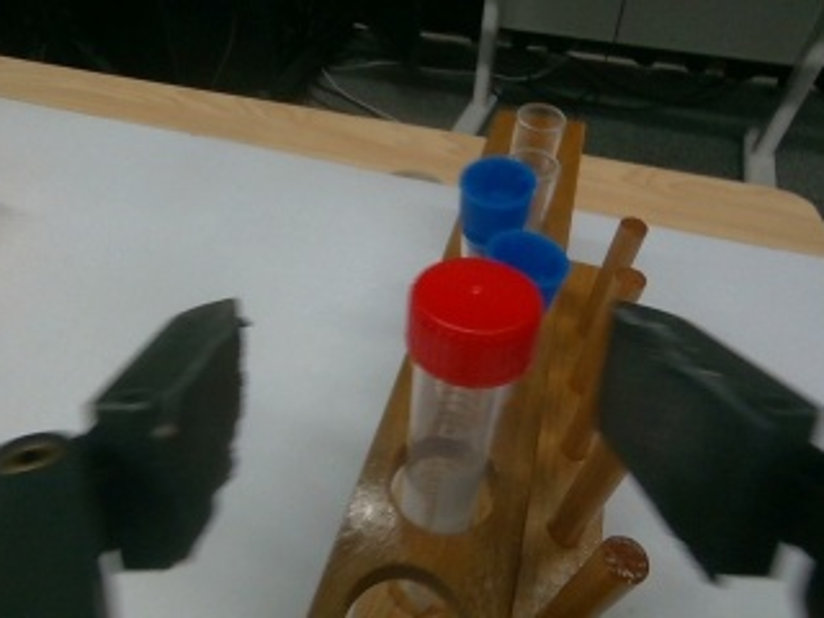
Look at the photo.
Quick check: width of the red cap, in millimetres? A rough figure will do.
Roughly 19 millimetres

